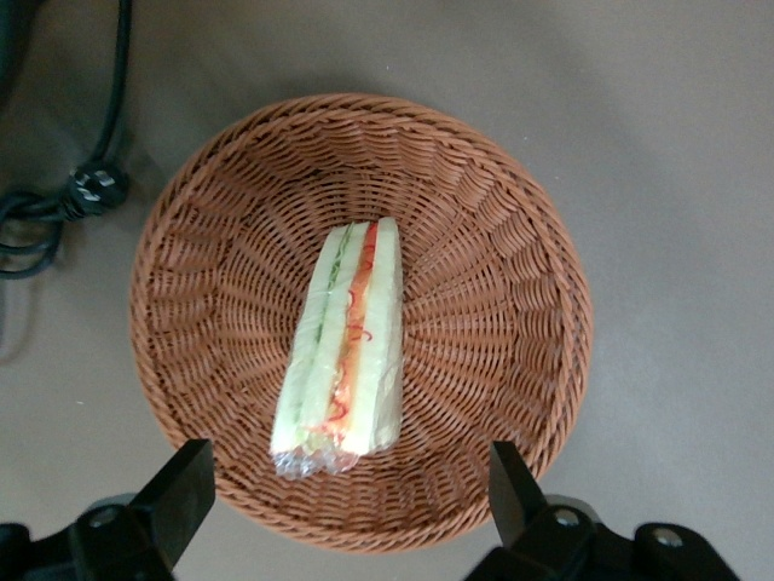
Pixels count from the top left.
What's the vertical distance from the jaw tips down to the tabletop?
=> Approx. 18.2 centimetres.
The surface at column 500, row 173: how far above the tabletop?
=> Approx. 5.8 centimetres.
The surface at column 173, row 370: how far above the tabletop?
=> Approx. 4.4 centimetres.
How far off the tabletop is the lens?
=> Approx. 33.0 centimetres.
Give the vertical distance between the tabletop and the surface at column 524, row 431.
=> Approx. 4.4 centimetres.
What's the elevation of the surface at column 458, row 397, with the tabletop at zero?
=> Approx. 1.8 centimetres.
